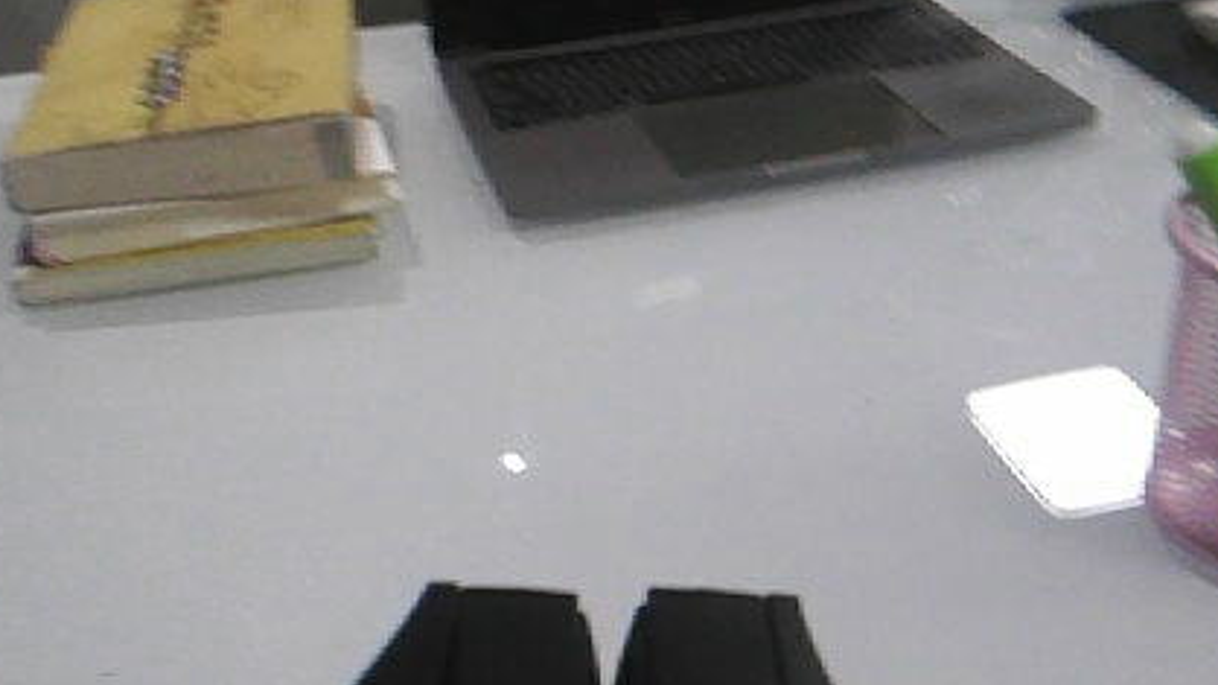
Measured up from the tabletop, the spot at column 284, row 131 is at 0.067 m.
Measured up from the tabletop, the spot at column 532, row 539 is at 0.000 m.
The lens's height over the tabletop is 0.301 m.
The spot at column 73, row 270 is 0.017 m above the tabletop.
